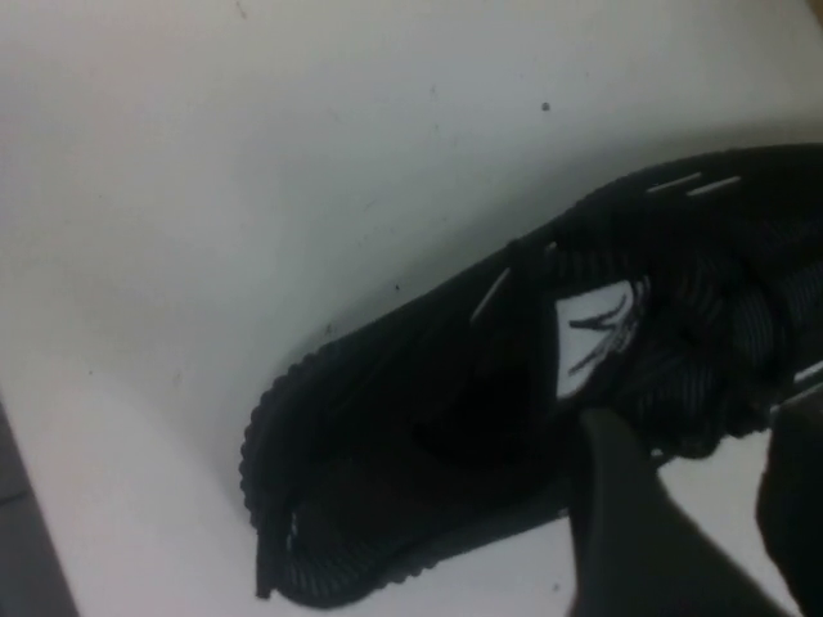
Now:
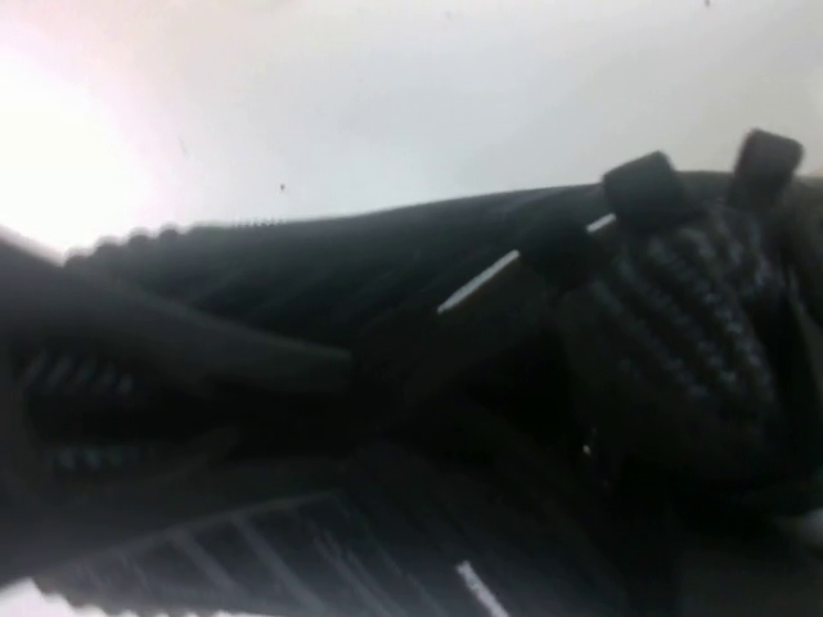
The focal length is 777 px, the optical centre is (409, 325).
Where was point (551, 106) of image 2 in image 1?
out of view
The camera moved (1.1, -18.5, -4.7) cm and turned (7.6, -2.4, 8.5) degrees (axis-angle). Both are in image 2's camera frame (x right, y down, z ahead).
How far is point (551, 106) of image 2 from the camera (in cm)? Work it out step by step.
Match in image 1: out of view, so can't triangulate
Depth ~ 51.4 cm
